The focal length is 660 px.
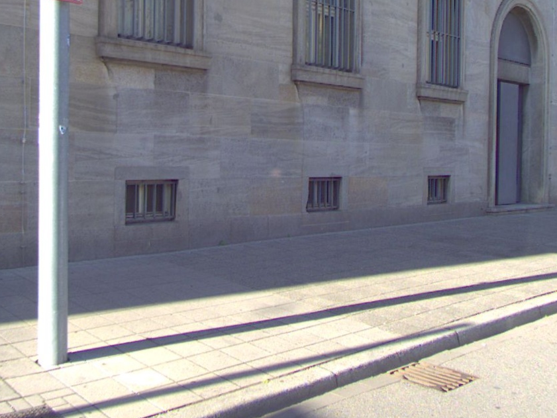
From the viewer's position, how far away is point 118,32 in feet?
25.0

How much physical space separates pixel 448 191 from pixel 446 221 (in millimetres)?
1042

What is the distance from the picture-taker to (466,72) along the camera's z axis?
1336cm

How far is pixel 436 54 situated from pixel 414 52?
1.65 meters

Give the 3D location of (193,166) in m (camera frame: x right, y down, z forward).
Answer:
(-1.14, -0.55, 8.66)

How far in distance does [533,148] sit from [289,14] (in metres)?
8.94

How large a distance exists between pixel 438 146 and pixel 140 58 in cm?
689

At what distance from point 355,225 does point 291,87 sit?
103 inches

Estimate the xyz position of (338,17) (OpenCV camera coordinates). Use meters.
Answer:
(0.99, -3.09, 10.96)

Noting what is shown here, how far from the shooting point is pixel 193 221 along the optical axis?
28.4 ft

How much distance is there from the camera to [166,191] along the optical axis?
850 centimetres

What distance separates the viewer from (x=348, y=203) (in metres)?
11.0

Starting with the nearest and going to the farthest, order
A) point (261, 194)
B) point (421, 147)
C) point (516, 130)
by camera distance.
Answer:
1. point (261, 194)
2. point (421, 147)
3. point (516, 130)

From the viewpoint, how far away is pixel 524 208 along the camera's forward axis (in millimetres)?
15076

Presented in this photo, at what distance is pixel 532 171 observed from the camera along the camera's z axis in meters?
16.3

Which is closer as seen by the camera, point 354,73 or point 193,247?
point 193,247

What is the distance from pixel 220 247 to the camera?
28.4 feet

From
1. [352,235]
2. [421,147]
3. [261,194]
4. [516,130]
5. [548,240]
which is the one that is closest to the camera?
[261,194]

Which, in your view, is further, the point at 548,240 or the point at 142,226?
the point at 548,240

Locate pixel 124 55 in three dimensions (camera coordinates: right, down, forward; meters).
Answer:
(-1.86, -1.78, 7.71)

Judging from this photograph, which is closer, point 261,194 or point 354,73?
point 261,194

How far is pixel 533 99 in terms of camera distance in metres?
16.2

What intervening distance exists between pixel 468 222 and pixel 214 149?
5699 millimetres
